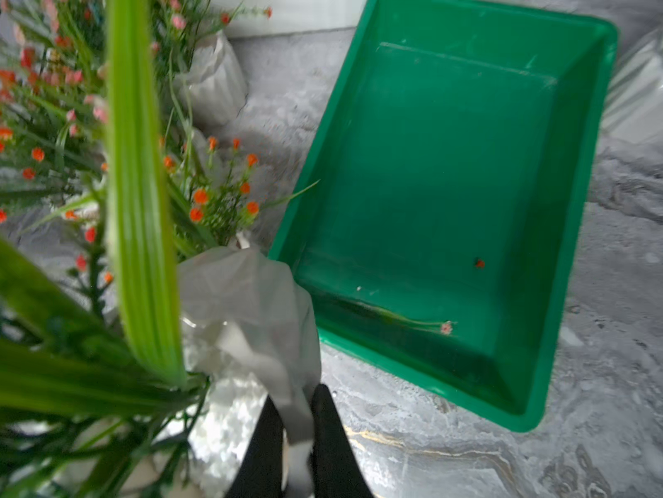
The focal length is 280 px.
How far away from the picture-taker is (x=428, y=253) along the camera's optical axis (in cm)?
32.1

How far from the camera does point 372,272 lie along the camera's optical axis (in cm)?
32.0

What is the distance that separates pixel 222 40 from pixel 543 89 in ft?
1.254

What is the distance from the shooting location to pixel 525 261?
29.8cm

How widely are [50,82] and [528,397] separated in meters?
0.467

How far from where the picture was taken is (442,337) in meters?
0.304

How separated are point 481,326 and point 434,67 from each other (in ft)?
0.979

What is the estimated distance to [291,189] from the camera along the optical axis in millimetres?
345

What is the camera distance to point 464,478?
0.280 meters

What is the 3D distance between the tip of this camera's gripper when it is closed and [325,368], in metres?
0.218

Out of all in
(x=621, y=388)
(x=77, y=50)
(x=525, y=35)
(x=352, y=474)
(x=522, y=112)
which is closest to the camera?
(x=352, y=474)

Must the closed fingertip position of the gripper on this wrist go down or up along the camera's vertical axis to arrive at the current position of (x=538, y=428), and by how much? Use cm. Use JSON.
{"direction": "down", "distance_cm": 10.9}

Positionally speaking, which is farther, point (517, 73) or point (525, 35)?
point (517, 73)

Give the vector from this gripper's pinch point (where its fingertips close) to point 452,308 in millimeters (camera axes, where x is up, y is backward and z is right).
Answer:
(-9, -214, 135)

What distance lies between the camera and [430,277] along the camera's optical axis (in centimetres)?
31.6

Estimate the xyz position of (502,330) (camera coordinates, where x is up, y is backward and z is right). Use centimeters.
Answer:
(-7.5, -29.7, 16.7)

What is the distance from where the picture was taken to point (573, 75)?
328 millimetres

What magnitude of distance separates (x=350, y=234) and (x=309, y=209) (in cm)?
5.6

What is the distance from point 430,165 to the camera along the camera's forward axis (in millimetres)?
343

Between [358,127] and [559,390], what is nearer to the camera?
[559,390]

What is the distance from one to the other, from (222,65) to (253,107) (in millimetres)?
65

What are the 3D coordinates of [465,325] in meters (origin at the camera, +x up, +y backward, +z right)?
(-0.074, -0.306, 0.137)

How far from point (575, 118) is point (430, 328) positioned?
23.8cm

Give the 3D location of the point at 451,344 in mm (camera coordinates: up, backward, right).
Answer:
(-91, -303, 121)

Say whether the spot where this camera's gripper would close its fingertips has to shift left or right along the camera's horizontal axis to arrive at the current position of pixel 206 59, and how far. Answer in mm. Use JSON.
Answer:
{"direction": "left", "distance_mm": 137}

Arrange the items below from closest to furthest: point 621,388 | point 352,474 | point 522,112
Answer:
point 352,474 < point 621,388 < point 522,112

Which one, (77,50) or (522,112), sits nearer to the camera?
(77,50)
